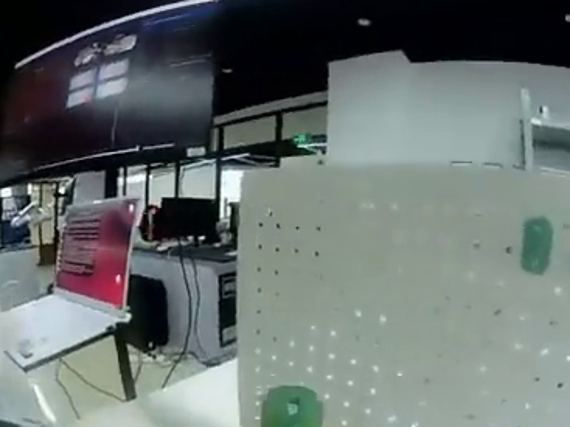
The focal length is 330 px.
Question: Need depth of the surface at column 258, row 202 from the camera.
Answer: 38.2 centimeters

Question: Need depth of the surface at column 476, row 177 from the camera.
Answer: 23.8 centimeters

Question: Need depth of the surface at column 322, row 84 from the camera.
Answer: 350.2 centimeters

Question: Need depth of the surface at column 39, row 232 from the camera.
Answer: 367.8 centimeters

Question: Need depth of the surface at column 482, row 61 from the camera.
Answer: 226.1 centimeters

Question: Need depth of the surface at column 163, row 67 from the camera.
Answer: 55.5 centimeters

